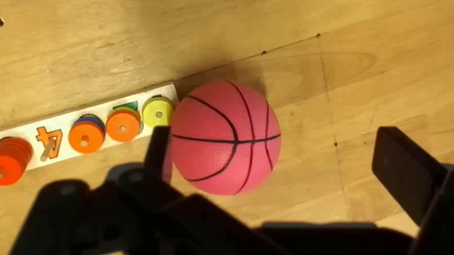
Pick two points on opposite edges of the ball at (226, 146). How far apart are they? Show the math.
True span: about 11.3 cm
Endpoints: (226, 80), (226, 194)
Apparent span = 194 - 80 = 114 px
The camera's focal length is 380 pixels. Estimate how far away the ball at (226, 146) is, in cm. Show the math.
Depth = focal length * true span / apparent span = 380 * 11.3 / 114 = 37.7 cm
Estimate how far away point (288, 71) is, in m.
0.460
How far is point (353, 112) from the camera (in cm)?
49.6
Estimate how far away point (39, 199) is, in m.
0.103
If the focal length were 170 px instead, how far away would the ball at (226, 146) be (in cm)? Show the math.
Depth = focal length * true span / apparent span = 170 * 11.3 / 114 = 16.9 cm
